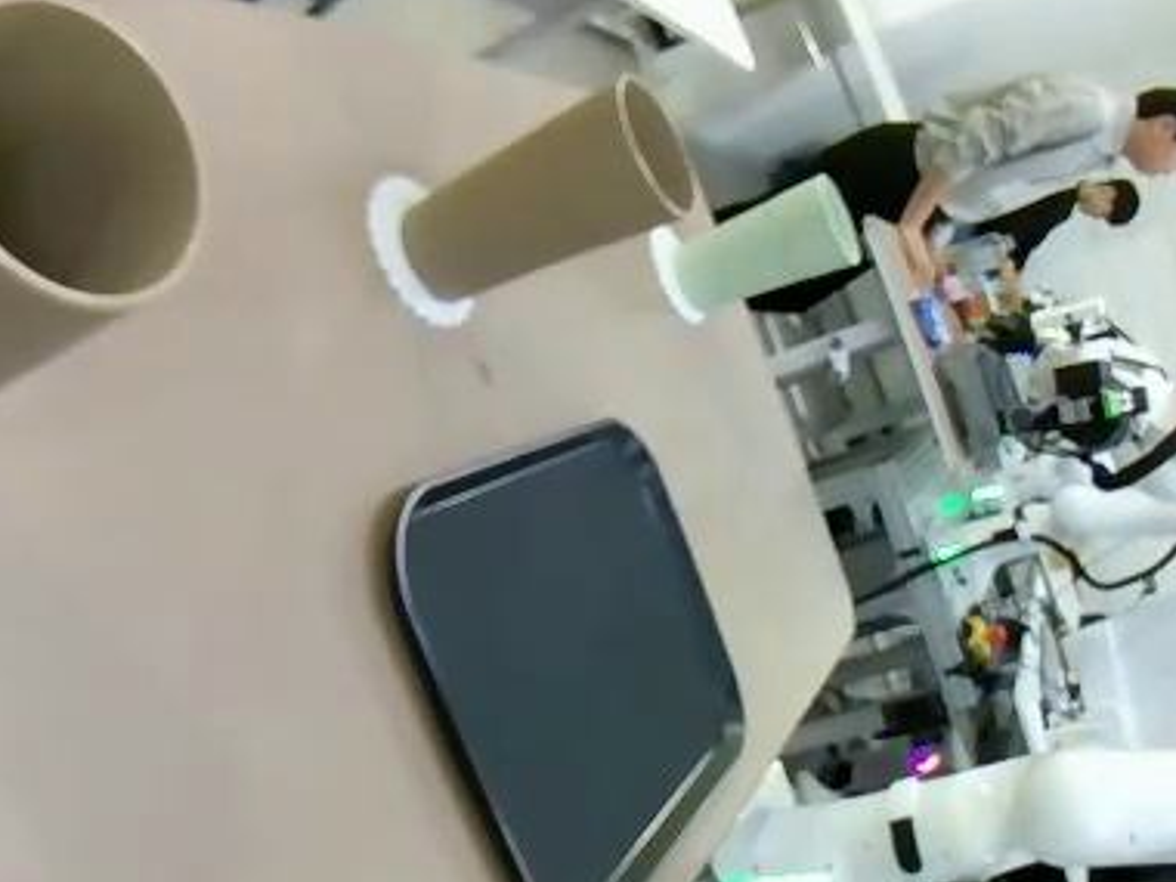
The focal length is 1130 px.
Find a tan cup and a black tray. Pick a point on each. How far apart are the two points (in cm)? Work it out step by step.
Tan cup: at (598, 177), depth ~ 56.2 cm
Black tray: at (552, 595), depth ~ 66.9 cm
Gap across the image ~ 22.3 cm
Depth gap = 66.9 - 56.2 = 10.7 cm
Straight-line distance = sqrt(gap across the image**2 + depth gap**2) = sqrt(22.3**2 + 10.7**2) = 24.7 cm
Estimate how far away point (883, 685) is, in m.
2.812
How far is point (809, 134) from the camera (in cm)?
398.9
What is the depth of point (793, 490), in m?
1.155
